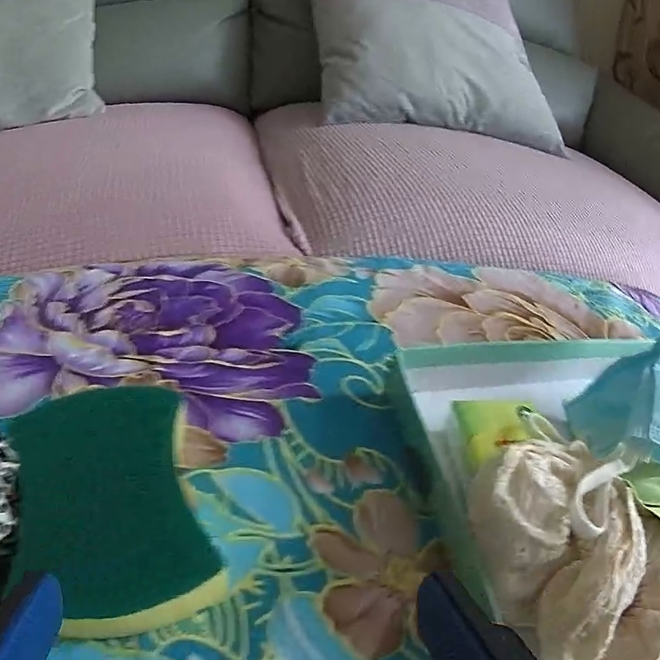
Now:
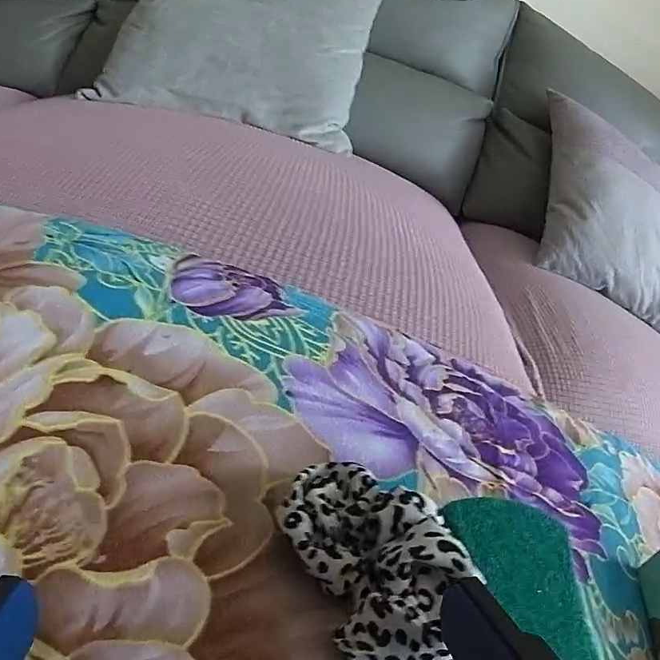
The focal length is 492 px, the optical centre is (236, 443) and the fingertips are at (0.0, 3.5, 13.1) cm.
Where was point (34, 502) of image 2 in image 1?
out of view
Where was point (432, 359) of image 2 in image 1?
[110, 277]
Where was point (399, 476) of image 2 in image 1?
[32, 406]
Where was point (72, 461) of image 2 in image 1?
out of view
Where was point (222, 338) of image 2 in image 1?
out of view
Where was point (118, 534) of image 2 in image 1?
out of view
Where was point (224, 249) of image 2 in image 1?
out of view
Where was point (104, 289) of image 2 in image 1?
out of view
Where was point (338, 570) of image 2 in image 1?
out of view
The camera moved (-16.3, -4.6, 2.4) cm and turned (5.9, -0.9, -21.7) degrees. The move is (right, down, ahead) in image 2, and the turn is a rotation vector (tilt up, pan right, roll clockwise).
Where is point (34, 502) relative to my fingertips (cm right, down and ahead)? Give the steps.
In image 1: out of view, so can't triangulate
Depth ≈ 16.0 cm
Right of the camera ≈ -7.0 cm
Down from the camera ≈ 2.1 cm
Offset = (right, down, depth) - fingertips = (-7.0, 2.1, 16.0) - (0.0, 3.5, 13.1) = (-7.0, -1.4, 2.9) cm
Between the fingers? no
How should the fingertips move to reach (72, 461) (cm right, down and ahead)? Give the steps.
In image 1: out of view, so can't triangulate
Depth ≈ 17.5 cm
Right of the camera ≈ -6.1 cm
Down from the camera ≈ 0.7 cm
Offset = (right, down, depth) - fingertips = (-6.1, 0.7, 17.5) - (0.0, 3.5, 13.1) = (-6.1, -2.8, 4.4) cm
Between the fingers? no
